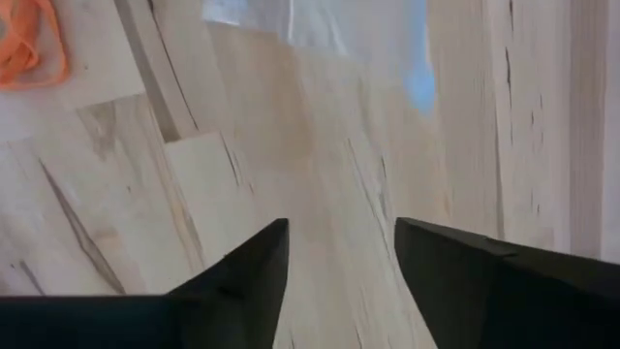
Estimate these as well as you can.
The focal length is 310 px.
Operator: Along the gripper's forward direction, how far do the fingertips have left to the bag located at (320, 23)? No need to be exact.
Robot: 11 cm
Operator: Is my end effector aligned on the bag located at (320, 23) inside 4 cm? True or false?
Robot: False
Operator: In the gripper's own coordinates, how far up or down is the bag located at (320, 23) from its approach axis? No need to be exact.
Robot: Up 8 cm
